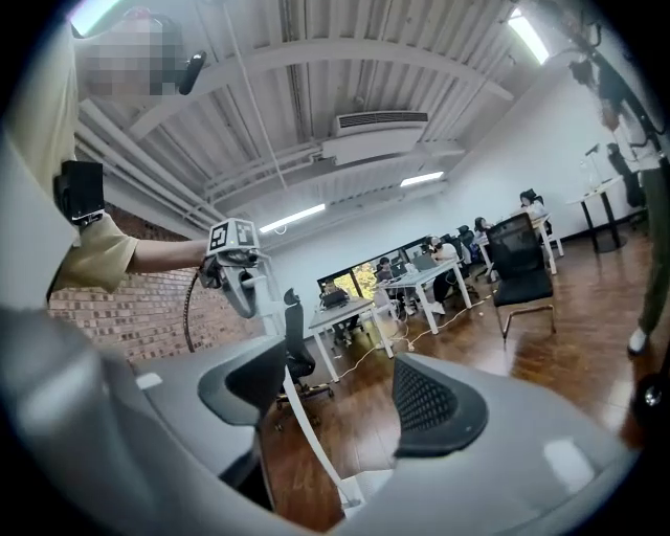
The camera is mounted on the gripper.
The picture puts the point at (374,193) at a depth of 374cm.
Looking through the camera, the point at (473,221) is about 323cm away.
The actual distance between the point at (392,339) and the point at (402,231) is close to 304cm.
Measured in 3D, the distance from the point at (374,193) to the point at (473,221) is 270cm.
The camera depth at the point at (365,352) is 207cm.
